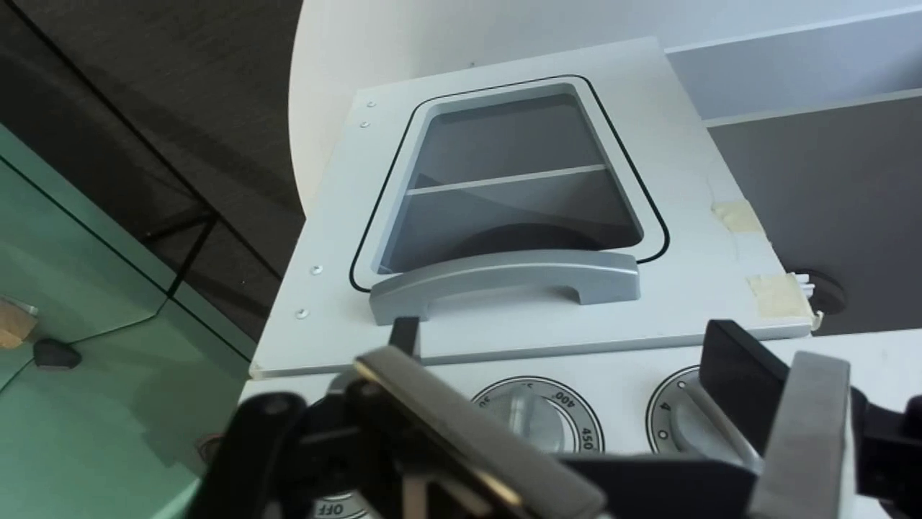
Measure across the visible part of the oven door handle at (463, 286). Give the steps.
Real size ≈ 12.1 cm
Edges: (369, 296), (637, 269)
Apparent size = √((637 − 369)² + (296 − 269)²) = 269 px
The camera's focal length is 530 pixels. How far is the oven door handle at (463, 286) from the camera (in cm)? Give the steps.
Distance from the camera = focal length × real size / apparent size = 530 × 12.1 / 269 = 23.8 cm
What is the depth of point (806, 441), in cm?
9.0
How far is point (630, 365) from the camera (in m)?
0.216
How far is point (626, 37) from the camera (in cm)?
46.1
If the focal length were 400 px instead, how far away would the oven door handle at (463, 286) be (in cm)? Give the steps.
Distance from the camera = focal length × real size / apparent size = 400 × 12.1 / 269 = 18.0 cm
